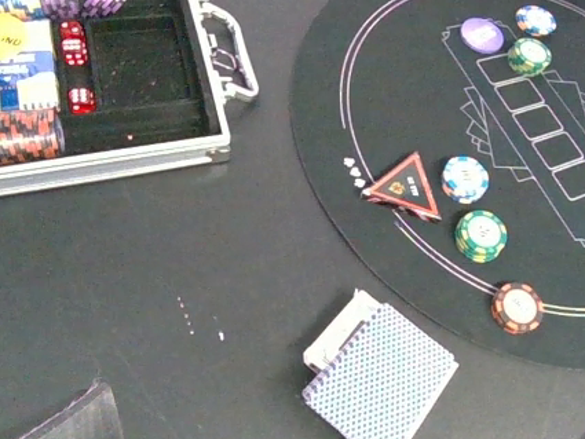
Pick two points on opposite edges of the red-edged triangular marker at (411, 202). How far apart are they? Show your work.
True size: about 5.0 cm
Edge pixels: (389, 172), (424, 219)
Size in the image = sqrt((424 - 389)^2 + (219 - 172)^2) = 59 px
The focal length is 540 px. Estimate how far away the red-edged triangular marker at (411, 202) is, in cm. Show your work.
Distance = focal length * true size / size in the image = 540 * 5.0 / 59 = 45.8 cm
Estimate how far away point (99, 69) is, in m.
0.447
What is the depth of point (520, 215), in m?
0.478
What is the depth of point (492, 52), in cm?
56.3
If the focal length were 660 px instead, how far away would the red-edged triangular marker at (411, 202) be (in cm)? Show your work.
Distance = focal length * true size / size in the image = 660 * 5.0 / 59 = 55.9 cm
